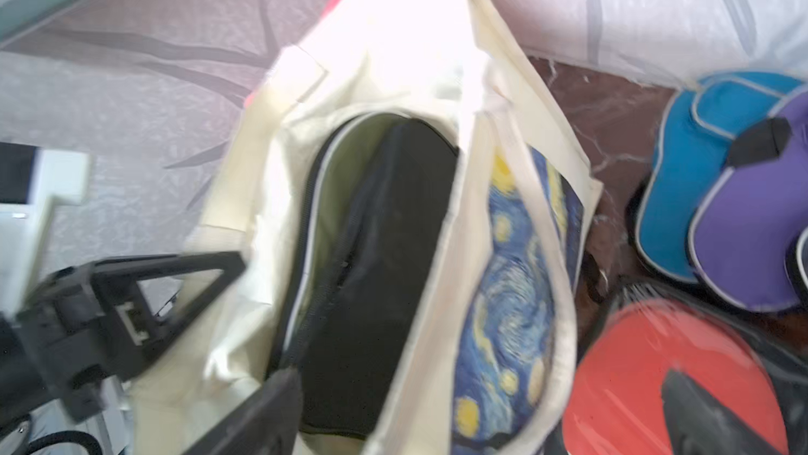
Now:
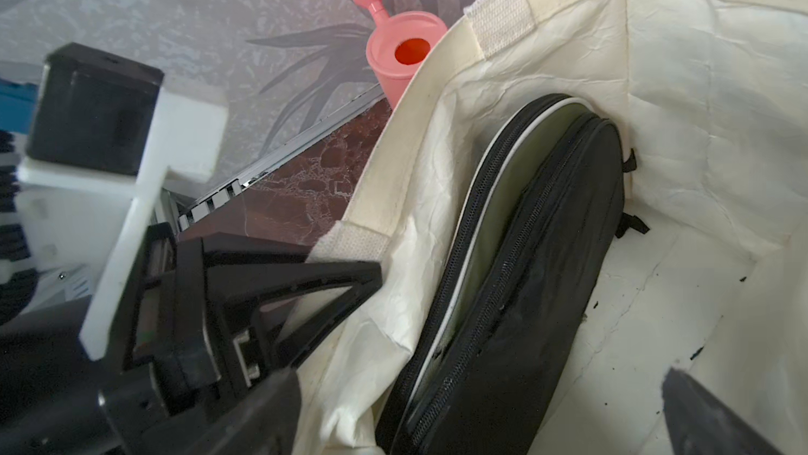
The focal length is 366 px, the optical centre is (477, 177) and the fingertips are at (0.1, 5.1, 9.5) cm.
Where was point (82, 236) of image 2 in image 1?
out of view
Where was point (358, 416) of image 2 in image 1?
[229, 353]
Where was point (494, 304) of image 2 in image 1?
[337, 263]
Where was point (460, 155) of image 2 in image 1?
[301, 171]
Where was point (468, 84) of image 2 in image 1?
[295, 123]
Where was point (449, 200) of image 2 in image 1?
[290, 199]
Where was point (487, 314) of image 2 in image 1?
[333, 271]
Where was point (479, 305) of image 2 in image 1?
[328, 267]
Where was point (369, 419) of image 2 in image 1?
[244, 359]
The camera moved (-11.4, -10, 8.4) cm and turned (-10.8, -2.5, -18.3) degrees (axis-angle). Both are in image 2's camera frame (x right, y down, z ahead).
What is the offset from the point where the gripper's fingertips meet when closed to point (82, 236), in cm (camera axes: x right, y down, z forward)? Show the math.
Match in image 1: out of view, so can't triangulate
Estimated depth: about 12.1 cm
Right of the camera: about -13.1 cm
Down from the camera: about 1.8 cm
From the fingertips = (right, down, depth) - fingertips = (-13.1, 1.8, 12.1) - (0.1, 5.1, 9.5) = (-13.2, -3.3, 2.6) cm
If I closed now, would that point be between the fingertips? no
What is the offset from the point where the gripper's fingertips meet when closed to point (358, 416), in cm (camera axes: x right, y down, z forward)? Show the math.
Match in image 1: (229, 353)
Lens distortion: small
Without the rotation = (229, 353) rotated by (10.8, 2.5, 18.3) degrees = (234, 196)
Shift in y = 196 - 416 = -220 px
Pixels from centre = 196 - 177 = 19 px
Depth = (focal length * move down - pixels from centre * move ahead) / shift = (366 * (-10) - 19 * 8.4) / (-220) = (-3660 - 159.6) / (-220) = -3819.6 / (-220) = 17.4 cm
Right of the camera: about -5.7 cm
Down from the camera: about 10.6 cm
From the fingertips = (right, down, depth) - fingertips = (-5.7, 10.6, 17.4) - (0.1, 5.1, 9.5) = (-5.8, 5.5, 7.9) cm
If I closed now, would that point be between the fingertips? no
